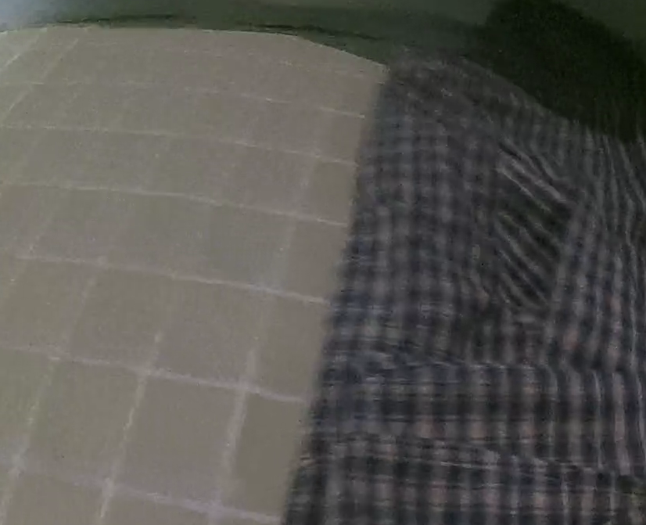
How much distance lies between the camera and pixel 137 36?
0.373 m

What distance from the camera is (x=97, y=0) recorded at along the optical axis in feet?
1.237

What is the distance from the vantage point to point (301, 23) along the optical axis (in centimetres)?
39.2

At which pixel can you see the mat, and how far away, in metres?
[73, 305], 0.223 metres

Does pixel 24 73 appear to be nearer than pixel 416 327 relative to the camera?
No

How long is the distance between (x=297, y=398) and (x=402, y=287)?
0.057 m

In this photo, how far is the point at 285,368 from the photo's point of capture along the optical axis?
0.705 ft

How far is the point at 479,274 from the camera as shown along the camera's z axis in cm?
23.0

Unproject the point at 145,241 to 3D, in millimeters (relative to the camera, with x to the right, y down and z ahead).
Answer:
(-77, -12, 249)

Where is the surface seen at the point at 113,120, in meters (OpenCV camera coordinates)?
(-0.115, -0.083, 0.306)

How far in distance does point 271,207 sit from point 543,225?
12.1cm

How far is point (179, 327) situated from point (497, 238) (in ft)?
0.444

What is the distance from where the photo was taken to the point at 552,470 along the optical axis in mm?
171

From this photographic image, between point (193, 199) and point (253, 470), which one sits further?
point (193, 199)

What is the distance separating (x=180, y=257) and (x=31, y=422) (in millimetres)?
92

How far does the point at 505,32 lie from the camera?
0.368 metres

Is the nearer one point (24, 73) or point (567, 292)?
point (567, 292)

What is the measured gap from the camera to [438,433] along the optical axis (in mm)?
179
